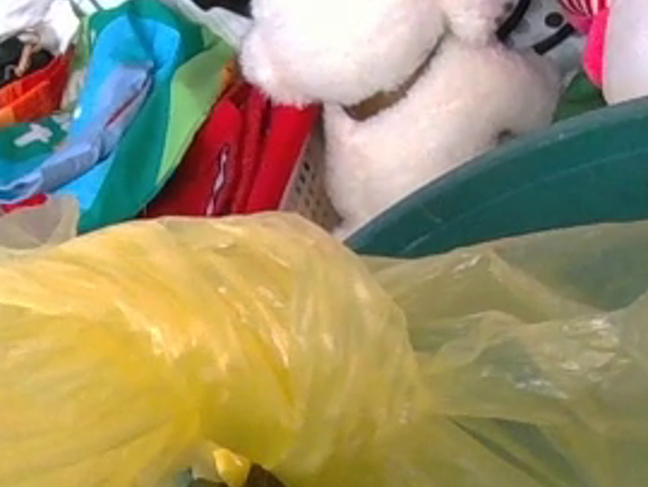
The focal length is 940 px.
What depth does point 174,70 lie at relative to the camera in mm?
671

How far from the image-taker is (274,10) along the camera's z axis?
21.48 inches

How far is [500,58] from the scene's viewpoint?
0.582 m

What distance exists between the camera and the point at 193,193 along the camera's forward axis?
24.59 inches

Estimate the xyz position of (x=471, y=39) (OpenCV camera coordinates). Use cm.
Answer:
(8.3, -11.5, 56.1)

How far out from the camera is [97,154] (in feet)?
1.999

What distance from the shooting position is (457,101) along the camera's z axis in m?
0.576

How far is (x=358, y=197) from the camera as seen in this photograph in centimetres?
61.6

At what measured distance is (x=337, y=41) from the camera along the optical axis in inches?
20.98

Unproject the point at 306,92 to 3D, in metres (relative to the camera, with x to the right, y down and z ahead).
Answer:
(-0.012, -0.090, 0.580)

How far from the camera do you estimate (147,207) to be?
0.639 metres

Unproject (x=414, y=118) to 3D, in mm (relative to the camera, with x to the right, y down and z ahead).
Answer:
(52, -72, 575)
